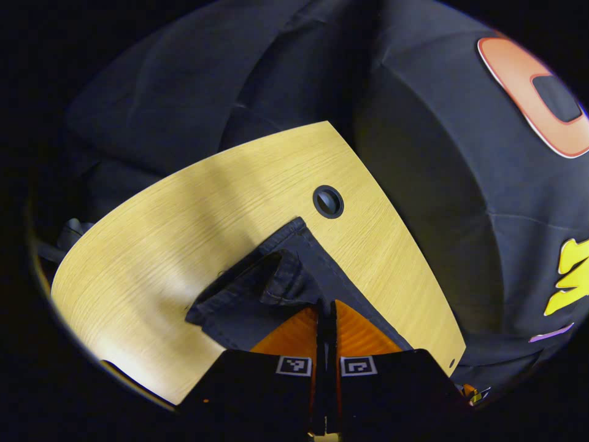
In camera coordinates, point column 348, row 138 has a depth of 35.2cm.
In camera coordinates, point column 365, row 217 has a depth of 31.7cm.
In camera coordinates, point column 325, row 254 has a depth of 24.5cm.
